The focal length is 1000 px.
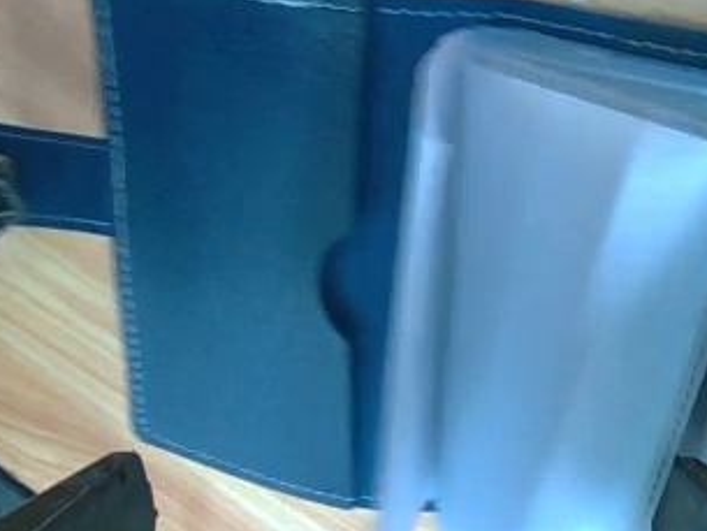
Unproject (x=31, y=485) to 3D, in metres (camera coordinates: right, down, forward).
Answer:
(-0.105, 0.072, 0.324)

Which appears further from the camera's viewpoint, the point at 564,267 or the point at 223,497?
the point at 223,497

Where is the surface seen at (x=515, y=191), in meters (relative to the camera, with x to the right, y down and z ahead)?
(0.024, -0.011, 0.146)

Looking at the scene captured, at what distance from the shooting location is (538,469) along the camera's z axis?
147mm

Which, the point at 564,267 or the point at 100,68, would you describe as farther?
the point at 100,68

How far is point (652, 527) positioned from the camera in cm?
14.0

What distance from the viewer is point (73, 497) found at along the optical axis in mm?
121

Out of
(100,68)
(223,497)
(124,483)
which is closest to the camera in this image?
(124,483)

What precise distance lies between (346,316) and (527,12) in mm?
64

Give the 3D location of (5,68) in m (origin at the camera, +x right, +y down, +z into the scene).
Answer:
(-0.085, -0.048, 0.255)

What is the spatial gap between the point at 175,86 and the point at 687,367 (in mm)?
107

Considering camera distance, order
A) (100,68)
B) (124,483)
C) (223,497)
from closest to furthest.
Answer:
(124,483)
(100,68)
(223,497)

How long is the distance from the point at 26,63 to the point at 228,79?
0.090m

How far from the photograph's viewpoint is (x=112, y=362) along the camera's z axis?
0.888ft

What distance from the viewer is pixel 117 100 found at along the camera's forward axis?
0.194m

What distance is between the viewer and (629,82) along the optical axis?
0.142 meters

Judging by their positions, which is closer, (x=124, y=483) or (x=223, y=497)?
(x=124, y=483)

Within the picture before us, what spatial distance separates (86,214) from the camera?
212 mm

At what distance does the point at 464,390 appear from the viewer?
16.5 cm

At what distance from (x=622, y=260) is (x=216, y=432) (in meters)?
0.110

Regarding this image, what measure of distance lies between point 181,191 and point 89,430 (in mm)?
122

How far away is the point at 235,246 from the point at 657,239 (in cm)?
9.2

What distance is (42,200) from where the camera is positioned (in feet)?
0.698
